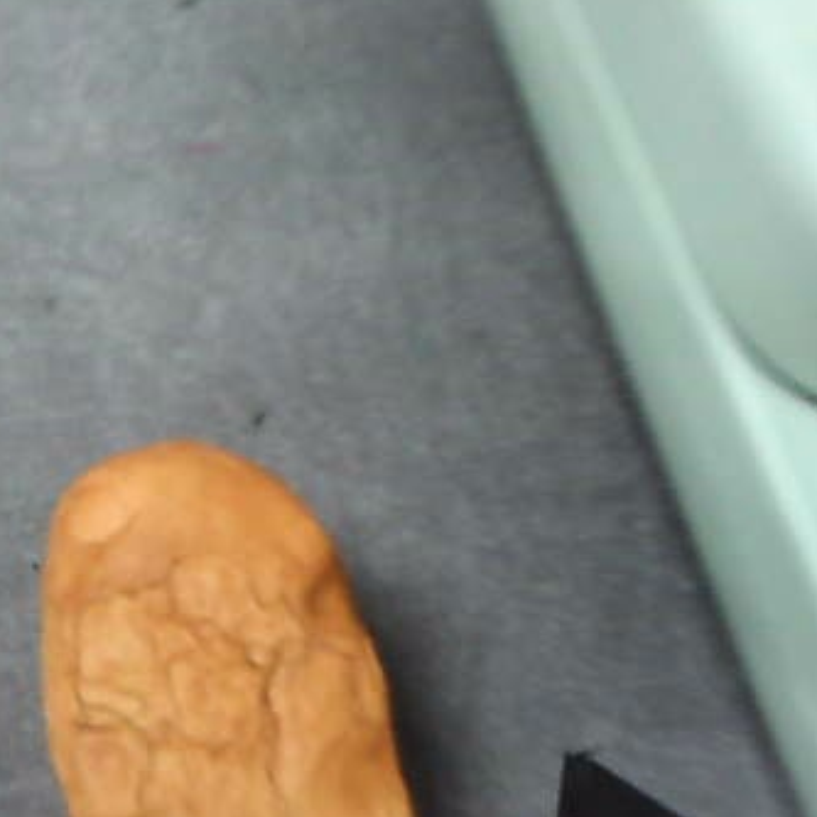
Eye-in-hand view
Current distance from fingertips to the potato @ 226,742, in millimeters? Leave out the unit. 28
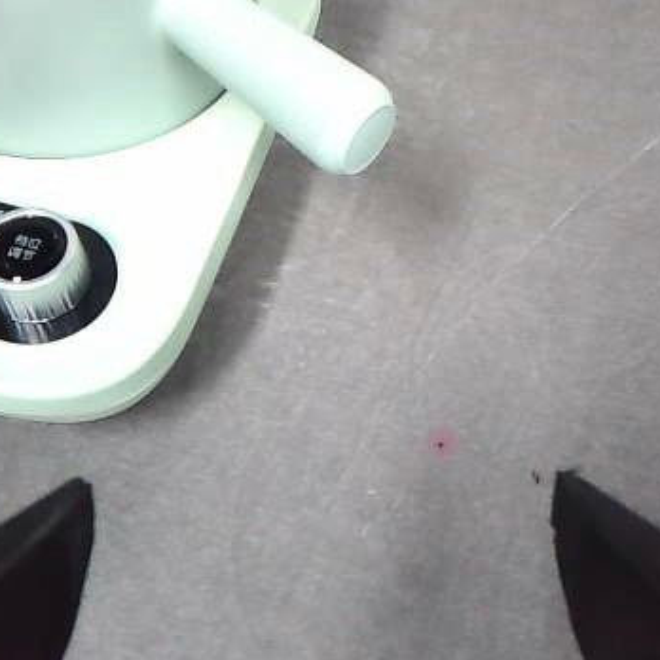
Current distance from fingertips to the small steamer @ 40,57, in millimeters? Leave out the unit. 210
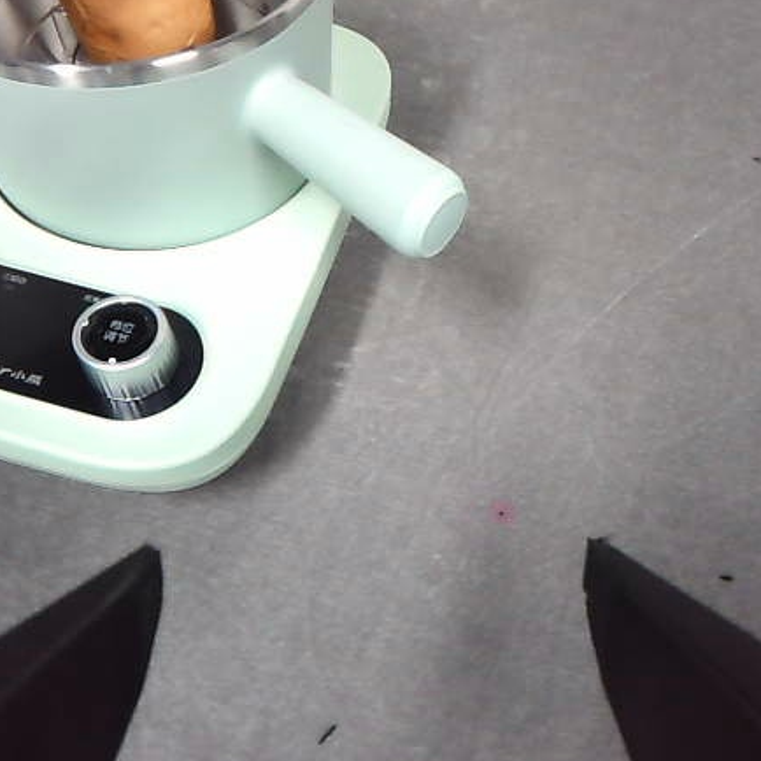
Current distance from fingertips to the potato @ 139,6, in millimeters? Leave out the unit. 255
